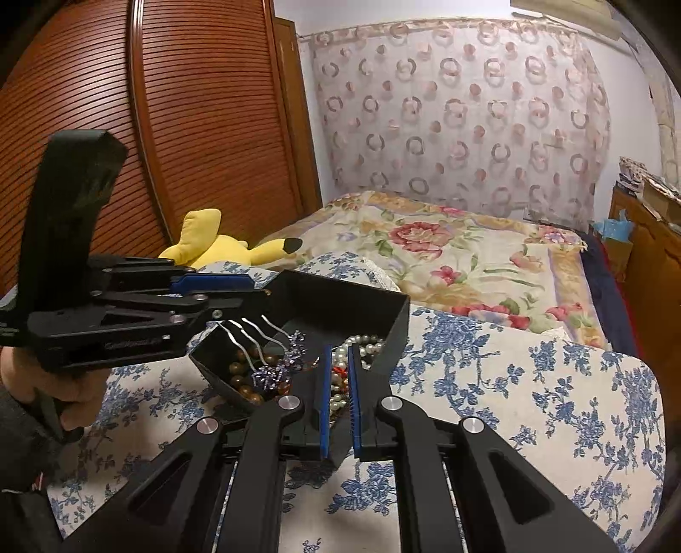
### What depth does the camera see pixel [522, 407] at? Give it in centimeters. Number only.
15.2

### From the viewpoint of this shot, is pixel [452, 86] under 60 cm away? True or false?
false

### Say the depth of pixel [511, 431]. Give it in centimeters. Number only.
14.0

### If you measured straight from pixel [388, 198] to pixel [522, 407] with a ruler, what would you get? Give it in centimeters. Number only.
132.2

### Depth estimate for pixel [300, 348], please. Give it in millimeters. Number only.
220

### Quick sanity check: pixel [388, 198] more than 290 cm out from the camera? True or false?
false

